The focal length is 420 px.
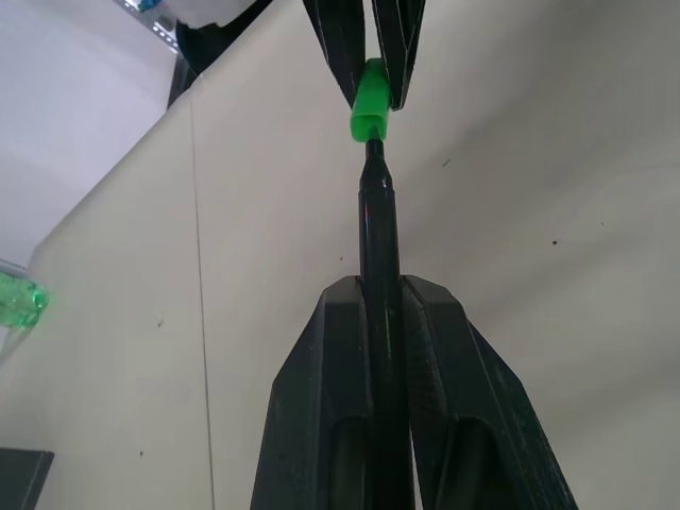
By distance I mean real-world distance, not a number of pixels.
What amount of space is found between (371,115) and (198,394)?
0.219 metres

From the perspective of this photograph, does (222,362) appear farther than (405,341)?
Yes

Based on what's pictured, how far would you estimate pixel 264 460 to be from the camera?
0.188 ft

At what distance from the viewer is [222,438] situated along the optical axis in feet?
0.769

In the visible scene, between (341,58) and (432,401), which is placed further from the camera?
(341,58)

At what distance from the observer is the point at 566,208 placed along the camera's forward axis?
6.69 inches

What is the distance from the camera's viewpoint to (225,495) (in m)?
0.216

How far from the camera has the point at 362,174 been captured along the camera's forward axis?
0.107 metres

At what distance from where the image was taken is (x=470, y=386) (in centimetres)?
6.3

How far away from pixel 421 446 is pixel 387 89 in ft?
0.316

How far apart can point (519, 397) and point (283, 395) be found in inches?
1.41

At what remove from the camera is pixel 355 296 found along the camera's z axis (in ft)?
0.266

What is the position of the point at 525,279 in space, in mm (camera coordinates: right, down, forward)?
(74, 9, 167)

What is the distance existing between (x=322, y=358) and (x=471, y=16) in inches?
10.82

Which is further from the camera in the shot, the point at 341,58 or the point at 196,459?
the point at 196,459

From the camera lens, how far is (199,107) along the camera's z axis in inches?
20.01

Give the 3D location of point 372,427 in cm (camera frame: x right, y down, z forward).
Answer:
(0.5, 2.5, 6.0)
